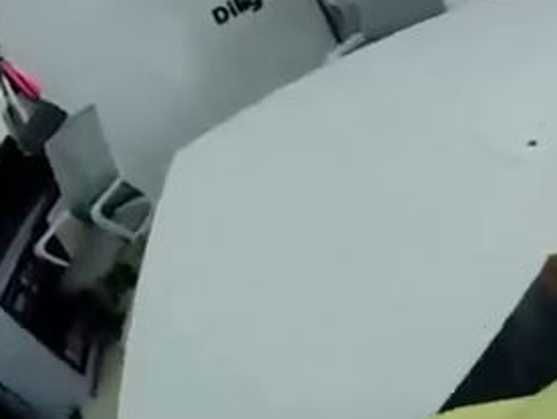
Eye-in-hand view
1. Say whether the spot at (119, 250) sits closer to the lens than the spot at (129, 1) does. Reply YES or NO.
YES
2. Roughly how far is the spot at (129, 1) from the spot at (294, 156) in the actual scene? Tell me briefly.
About 2.15 m.
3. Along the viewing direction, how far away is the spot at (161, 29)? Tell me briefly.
Looks like 2.27 m.
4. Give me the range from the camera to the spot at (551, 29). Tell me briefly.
About 0.54 m.
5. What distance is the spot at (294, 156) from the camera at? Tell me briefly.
Roughly 0.59 m.
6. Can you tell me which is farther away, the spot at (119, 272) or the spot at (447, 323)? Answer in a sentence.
The spot at (119, 272) is further.
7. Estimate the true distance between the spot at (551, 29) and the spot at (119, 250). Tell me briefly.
Around 1.57 m, point to point.
